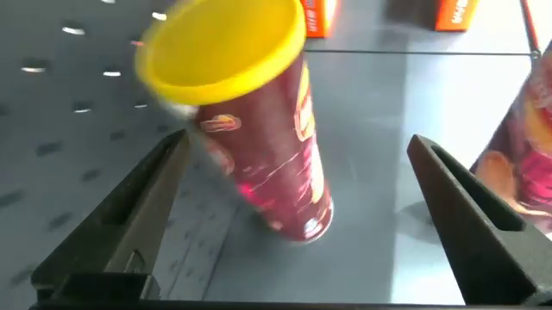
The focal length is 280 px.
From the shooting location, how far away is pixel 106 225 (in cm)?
7.9

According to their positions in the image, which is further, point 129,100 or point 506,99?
point 506,99

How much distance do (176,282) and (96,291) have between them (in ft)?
0.576

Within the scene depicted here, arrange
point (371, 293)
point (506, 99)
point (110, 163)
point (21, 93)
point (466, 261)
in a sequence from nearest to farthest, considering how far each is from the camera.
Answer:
point (466, 261) < point (21, 93) < point (110, 163) < point (371, 293) < point (506, 99)

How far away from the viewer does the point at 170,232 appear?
20.7 cm

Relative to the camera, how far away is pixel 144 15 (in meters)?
0.173

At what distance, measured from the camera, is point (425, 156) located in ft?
0.373

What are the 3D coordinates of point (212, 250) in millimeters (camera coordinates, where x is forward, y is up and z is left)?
(262, -84, 57)

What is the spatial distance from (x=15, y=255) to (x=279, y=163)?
0.124 m

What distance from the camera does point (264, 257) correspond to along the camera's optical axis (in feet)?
0.885

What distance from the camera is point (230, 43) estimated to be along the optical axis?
0.118 meters

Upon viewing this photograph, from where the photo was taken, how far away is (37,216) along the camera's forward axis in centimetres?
12.8

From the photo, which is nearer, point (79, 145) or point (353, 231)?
point (79, 145)

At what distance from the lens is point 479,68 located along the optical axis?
34.3 cm

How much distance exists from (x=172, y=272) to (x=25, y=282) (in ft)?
0.327

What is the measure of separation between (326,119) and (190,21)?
0.237 metres

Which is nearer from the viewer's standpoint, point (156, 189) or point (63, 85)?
point (156, 189)

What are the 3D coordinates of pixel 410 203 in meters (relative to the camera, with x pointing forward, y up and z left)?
(0.270, -0.043, -0.128)

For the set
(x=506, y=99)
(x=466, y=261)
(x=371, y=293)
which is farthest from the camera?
(x=506, y=99)

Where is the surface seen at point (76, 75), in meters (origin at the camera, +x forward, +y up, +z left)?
(0.138, 0.040, 0.096)

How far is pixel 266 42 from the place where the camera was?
113 millimetres

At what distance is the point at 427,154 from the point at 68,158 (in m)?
0.162

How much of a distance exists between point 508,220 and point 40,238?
0.599ft
